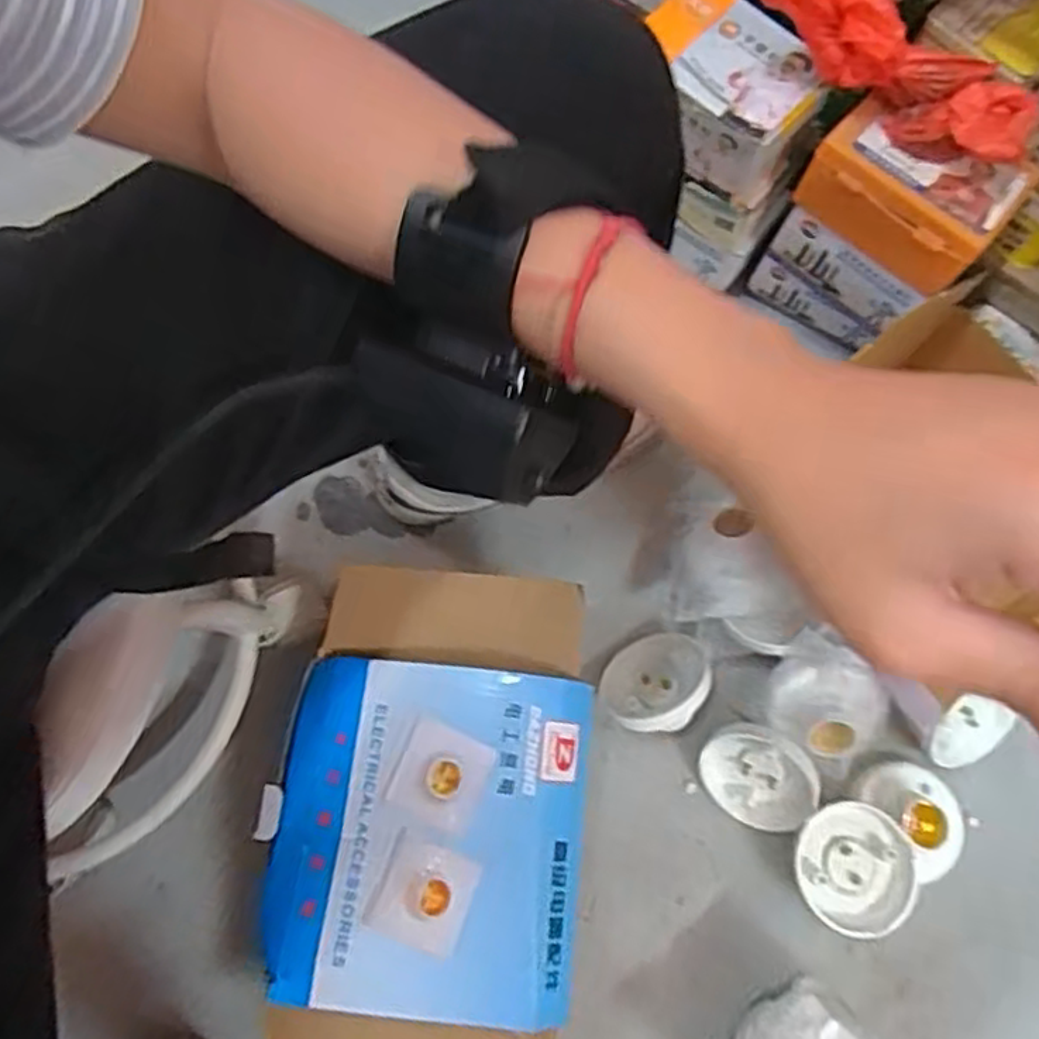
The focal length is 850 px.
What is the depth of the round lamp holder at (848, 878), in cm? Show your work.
Opposite edges: (855, 801), (855, 940)
Real size ≈ 9.6 cm
Size in the image = 940 - 801 = 139 px
Distance = focal length × real size / size in the image = 850 × 9.6 / 139 = 58.7 cm
